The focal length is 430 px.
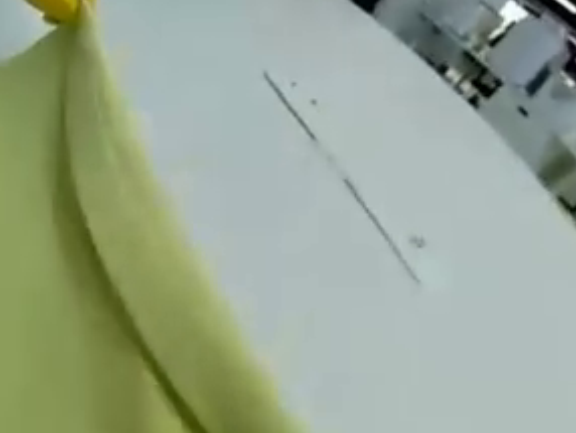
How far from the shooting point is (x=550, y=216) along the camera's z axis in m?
0.61

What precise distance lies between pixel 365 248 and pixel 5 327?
0.23 m

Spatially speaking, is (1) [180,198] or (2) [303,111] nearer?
(1) [180,198]

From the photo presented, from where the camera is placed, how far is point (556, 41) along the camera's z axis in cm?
186.4

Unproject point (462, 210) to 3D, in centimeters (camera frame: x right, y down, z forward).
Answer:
(18.1, -1.2, 42.5)

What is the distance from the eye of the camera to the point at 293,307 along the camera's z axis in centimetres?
23.2

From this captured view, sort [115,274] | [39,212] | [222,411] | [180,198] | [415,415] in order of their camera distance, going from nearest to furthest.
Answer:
[222,411] < [115,274] < [39,212] < [415,415] < [180,198]

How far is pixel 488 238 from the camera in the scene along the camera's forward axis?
1.349 feet

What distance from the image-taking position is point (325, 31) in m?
0.70

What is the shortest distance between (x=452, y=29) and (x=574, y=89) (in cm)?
88.4

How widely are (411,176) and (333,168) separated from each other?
0.11 meters

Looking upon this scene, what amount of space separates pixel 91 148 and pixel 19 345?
9.3 cm

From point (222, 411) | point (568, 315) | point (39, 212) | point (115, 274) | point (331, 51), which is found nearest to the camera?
point (222, 411)

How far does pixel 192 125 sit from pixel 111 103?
0.13 m

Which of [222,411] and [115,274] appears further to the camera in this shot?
[115,274]

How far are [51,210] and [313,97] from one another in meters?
0.33

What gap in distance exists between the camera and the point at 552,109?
6.276 ft

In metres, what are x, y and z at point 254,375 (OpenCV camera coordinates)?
(-0.011, 0.049, 0.127)

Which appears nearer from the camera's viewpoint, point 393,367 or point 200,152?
point 393,367

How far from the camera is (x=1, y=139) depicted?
199 millimetres

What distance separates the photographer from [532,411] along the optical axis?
0.25 m

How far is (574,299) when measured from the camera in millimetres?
430

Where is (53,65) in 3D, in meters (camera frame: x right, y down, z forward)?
(-0.138, -0.098, 0.217)
